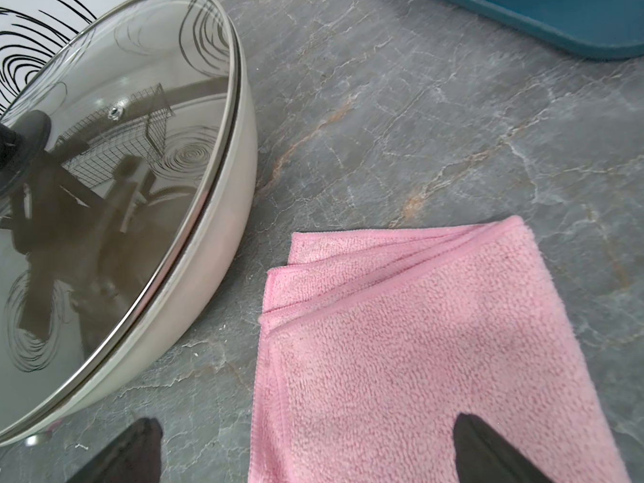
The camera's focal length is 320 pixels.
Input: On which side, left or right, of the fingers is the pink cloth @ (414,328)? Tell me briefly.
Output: The pink cloth? right.
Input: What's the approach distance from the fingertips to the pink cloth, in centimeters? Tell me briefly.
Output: Around 6.7 centimeters forward.
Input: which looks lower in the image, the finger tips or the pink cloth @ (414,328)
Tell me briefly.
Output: In the image, the finger tips appear lower than the pink cloth @ (414,328).
